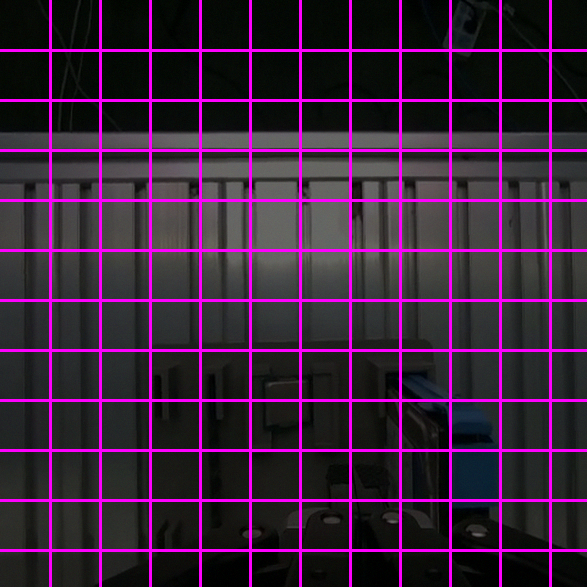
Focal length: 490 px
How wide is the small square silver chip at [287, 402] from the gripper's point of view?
1.2 inches
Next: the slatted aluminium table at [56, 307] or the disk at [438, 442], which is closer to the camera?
the disk
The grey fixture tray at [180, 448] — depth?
13.5 inches
